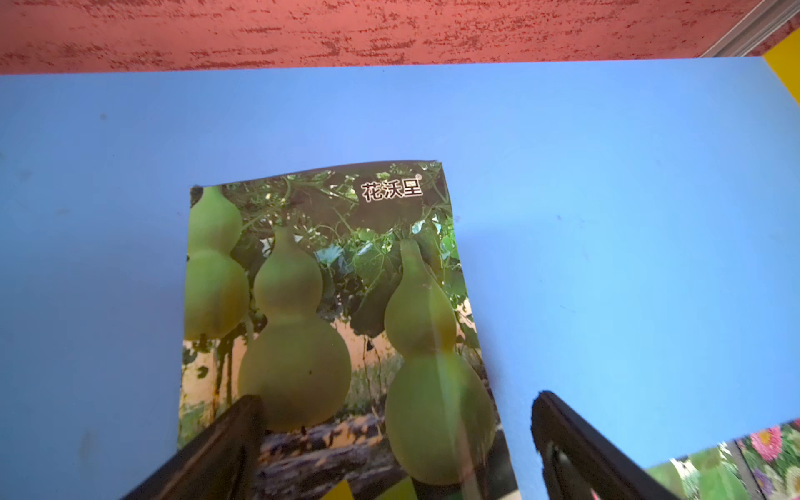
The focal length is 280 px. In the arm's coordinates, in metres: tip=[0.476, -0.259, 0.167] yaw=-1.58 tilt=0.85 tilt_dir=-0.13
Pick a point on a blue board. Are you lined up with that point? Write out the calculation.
Blue board: pixel (623, 172)
Spot straight below the gripper: (395, 404)
Error right in the image ≈ 0.127 m
Error up in the image ≈ 0.104 m
Image right, in the arm's axes = (cos(yaw), sin(yaw)) = (cos(-1.58), sin(-1.58)) = (-0.009, -1.000)
Image up, in the arm's axes = (-sin(yaw), cos(yaw)) = (1.000, -0.009)
Move = error right × image right + error up × image up = 0.127 × (-0.009, -1.000) + 0.104 × (1.000, -0.009) = (0.103, -0.128) m
Goal = tip + move = (0.476, -0.259) + (0.103, -0.128) = (0.579, -0.387) m
Distance to move = √(0.103² + (-0.128)²) = 0.164 m
Lined up (within 0.02 m)? 0.164 ≥ 0.02, so no
